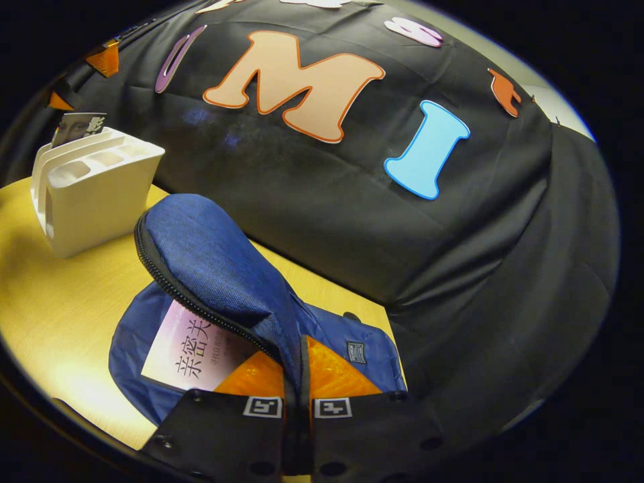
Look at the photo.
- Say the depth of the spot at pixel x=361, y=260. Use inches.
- 22.0in.
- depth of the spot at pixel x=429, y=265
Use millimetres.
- 557mm.
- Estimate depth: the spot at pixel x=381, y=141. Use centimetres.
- 44.6cm.
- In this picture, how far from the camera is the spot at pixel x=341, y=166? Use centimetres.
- 47.5cm.
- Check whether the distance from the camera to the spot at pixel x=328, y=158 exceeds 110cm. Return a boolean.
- False
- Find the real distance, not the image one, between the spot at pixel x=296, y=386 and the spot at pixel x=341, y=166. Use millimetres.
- 487mm.
